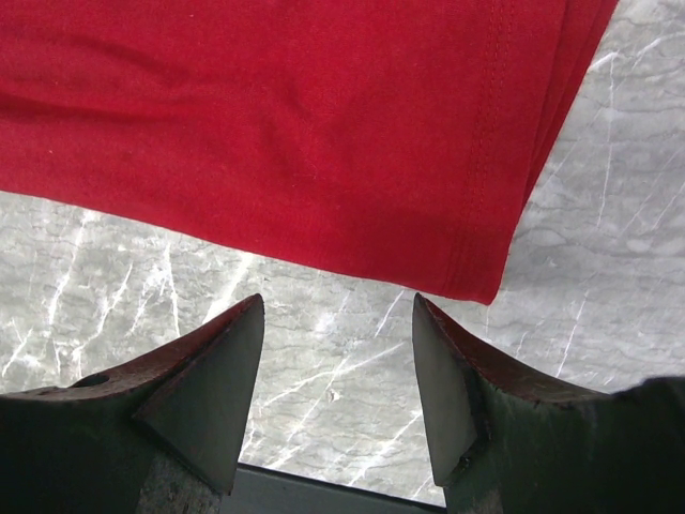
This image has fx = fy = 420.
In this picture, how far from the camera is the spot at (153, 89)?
17.7 centimeters
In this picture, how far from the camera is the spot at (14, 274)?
23.4 centimeters
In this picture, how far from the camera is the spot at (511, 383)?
7.4 centimeters
